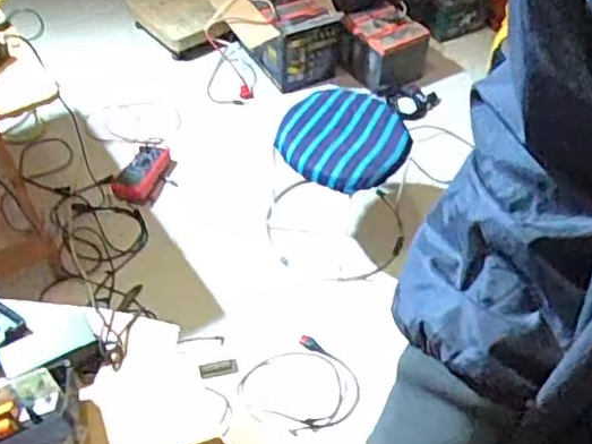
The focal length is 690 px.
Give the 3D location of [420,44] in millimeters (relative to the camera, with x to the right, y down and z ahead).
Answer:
(386, -549, 2136)

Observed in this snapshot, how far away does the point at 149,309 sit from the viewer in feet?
4.989

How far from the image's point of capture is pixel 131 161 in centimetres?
175.9

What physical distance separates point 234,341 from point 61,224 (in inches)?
18.83

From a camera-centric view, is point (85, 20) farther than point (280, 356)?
Yes

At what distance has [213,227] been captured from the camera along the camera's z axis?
170.6 centimetres

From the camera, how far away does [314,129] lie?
1.481 meters

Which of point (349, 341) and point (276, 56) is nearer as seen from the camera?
point (349, 341)

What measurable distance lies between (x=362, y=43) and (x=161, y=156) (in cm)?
70.1

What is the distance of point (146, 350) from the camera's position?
3.912 feet

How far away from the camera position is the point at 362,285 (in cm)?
161.5

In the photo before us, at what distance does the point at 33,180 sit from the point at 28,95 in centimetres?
57.1

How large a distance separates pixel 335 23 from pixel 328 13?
0.122ft

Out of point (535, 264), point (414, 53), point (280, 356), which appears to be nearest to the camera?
point (535, 264)

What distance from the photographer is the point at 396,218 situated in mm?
1772

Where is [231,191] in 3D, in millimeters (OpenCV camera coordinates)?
(-168, -78, 1784)

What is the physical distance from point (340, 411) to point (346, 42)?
1137mm

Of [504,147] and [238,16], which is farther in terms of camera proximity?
[238,16]

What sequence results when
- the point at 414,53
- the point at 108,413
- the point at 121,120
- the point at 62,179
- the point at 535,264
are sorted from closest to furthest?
the point at 535,264, the point at 108,413, the point at 62,179, the point at 121,120, the point at 414,53

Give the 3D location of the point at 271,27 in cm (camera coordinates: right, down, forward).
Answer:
(-7.0, -54.6, 193.1)

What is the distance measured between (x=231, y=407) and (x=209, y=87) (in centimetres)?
94.9

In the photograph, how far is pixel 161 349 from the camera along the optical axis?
4.014 ft

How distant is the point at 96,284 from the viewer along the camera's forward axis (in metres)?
1.540
